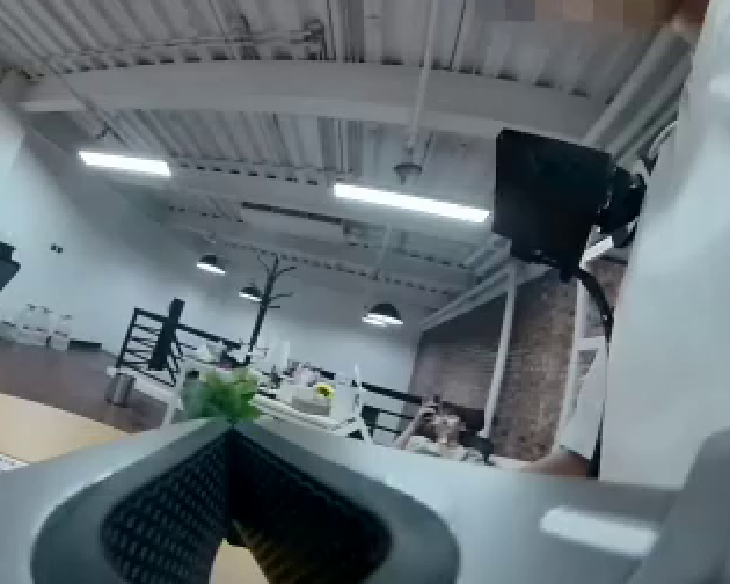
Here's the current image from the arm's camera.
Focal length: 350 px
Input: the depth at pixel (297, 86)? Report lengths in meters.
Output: 2.156 meters
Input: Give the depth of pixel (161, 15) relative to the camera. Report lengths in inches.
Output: 68.0 inches
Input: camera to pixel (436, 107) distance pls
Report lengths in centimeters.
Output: 216.9 centimeters
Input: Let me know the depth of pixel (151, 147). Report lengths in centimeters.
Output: 368.2 centimeters
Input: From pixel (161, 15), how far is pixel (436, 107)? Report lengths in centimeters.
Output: 205.7 centimeters
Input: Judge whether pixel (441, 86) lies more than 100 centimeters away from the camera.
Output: Yes
